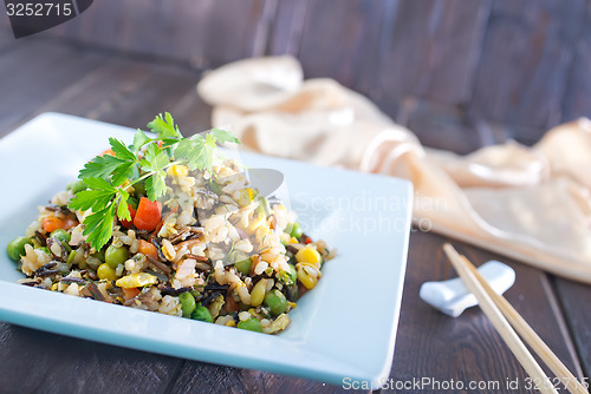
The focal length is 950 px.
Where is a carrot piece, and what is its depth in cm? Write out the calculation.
Position in the image: (57, 223)
Opposite edges: (41, 223), (77, 223)
Apparent size = 77 − 41 = 36 px
Physical size ≈ 1.7 cm
Depth = focal length × physical size ÷ apparent size = 950 × 1.7 ÷ 36 = 44.9 cm
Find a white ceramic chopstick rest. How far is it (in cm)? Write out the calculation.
Position in the image: (459, 293)
Opposite edges: (427, 302), (514, 271)
Apparent size = √((514 − 427)² + (302 − 271)²) = 92 px
Physical size ≈ 4.9 cm
Depth = focal length × physical size ÷ apparent size = 950 × 4.9 ÷ 92 = 50.6 cm
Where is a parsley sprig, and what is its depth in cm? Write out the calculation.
Position in the image: (138, 170)
Opposite edges: (73, 209), (220, 129)
Apparent size = √((220 − 73)² + (209 − 129)²) = 167 px
Physical size ≈ 7.8 cm
Depth = focal length × physical size ÷ apparent size = 950 × 7.8 ÷ 167 = 44.4 cm
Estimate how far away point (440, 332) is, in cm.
49.0
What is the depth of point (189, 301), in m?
0.426
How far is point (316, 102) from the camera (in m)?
0.738
